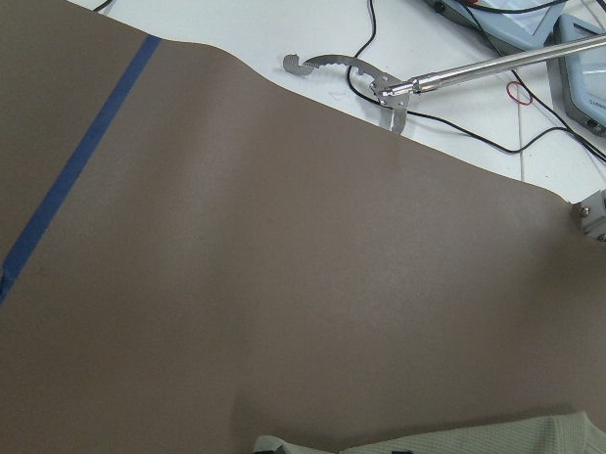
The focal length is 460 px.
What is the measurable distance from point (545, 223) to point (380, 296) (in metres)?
0.173

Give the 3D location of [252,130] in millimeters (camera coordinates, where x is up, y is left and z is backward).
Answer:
(68, 36, -321)

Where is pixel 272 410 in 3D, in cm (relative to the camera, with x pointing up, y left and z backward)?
(-9.7, 1.6, -23.8)

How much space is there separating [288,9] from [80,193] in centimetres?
40.4

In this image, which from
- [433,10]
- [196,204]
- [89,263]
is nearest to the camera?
[89,263]

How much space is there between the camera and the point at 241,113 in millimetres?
325

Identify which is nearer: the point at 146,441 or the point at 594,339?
the point at 146,441

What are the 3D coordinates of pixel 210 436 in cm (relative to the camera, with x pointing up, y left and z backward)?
(-10.4, 4.5, -22.3)

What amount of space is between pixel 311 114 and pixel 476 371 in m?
0.212

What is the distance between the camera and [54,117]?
278 millimetres

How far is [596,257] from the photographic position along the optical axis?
368 millimetres

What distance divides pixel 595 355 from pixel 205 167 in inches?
11.90

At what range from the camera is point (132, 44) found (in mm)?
324

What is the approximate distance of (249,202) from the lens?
0.293 meters

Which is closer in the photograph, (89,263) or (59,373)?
(59,373)

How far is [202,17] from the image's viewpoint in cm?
50.9

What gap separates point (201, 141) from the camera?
30.3 centimetres

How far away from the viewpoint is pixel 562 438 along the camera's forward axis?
11.10 inches

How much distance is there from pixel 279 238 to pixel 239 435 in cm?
11.6

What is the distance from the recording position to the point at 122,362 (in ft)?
0.745

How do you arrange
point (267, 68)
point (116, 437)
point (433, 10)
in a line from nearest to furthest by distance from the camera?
point (116, 437), point (267, 68), point (433, 10)

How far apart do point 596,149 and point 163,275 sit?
0.622 m

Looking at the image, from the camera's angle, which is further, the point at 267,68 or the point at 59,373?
the point at 267,68
